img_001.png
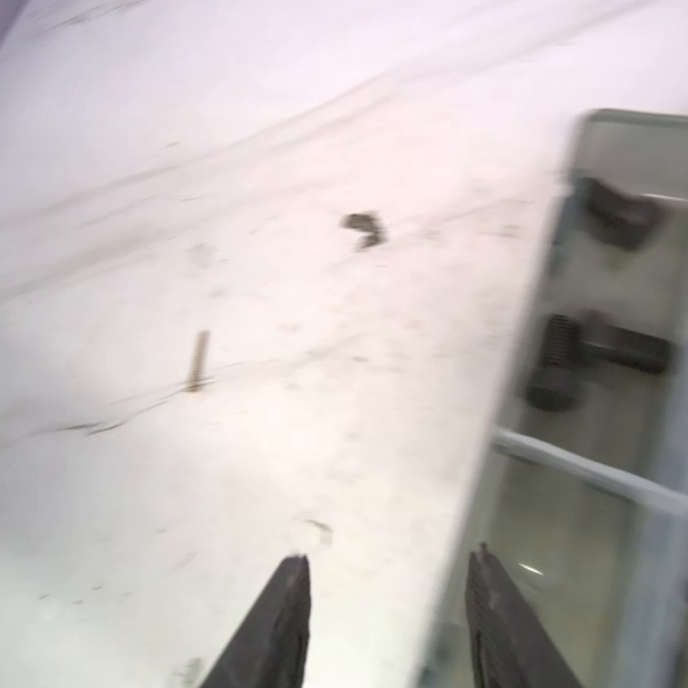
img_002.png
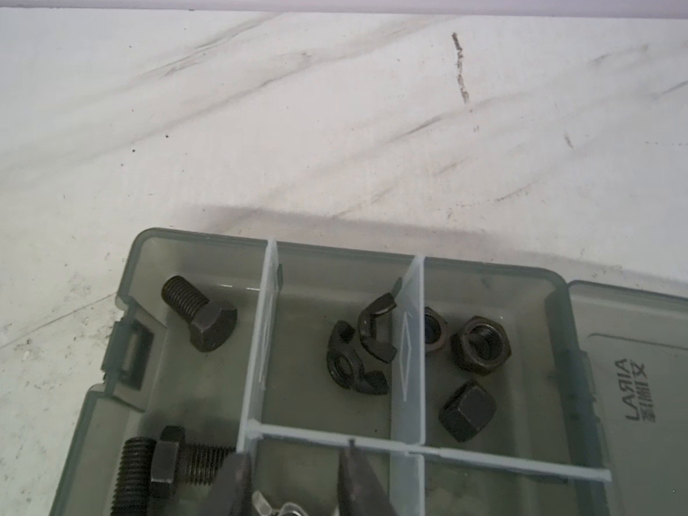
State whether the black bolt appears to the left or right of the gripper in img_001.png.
Right

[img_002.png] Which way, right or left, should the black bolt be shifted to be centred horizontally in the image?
Right

